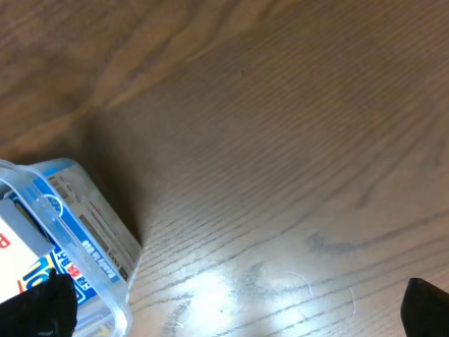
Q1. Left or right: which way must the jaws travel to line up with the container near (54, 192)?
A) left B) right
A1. A) left

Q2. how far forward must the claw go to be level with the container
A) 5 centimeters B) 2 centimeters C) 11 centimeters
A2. C) 11 centimeters

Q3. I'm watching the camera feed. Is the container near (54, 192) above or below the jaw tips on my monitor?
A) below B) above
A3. B) above

